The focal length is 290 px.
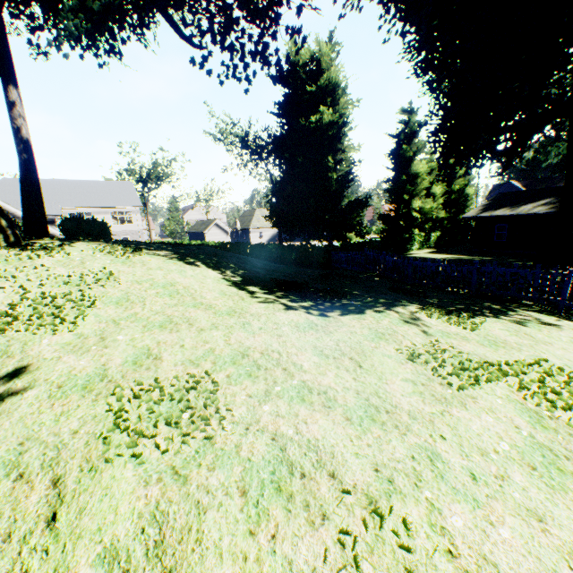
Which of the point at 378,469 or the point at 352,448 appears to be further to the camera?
the point at 352,448

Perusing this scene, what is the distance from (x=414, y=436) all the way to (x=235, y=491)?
6.79 ft

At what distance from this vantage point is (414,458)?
2982 millimetres

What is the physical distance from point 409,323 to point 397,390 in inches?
114

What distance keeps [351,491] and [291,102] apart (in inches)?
1509

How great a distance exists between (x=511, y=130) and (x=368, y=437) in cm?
2701

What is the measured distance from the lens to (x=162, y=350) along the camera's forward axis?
15.8ft

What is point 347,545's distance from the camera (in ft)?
7.42

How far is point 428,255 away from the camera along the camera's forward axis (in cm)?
2877

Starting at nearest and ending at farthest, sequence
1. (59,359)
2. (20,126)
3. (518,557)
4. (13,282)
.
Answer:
1. (518,557)
2. (59,359)
3. (13,282)
4. (20,126)

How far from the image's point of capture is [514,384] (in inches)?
177

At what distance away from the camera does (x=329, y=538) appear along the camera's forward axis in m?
2.30

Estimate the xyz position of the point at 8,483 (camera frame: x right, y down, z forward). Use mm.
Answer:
(-2462, 1748, 2537)

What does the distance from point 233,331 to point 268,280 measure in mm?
4692

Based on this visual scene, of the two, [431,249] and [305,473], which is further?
[431,249]

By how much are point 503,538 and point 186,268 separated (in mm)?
9157

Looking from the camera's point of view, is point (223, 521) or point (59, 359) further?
point (59, 359)

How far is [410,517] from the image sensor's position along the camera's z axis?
2.46 m

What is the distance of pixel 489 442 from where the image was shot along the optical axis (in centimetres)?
330

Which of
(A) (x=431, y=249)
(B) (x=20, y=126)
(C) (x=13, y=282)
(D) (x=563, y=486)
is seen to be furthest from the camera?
(A) (x=431, y=249)

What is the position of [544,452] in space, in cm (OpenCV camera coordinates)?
(296, 190, 328)

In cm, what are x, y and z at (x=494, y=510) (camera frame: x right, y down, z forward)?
(188, 203, 259)

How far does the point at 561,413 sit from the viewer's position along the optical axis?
12.7ft
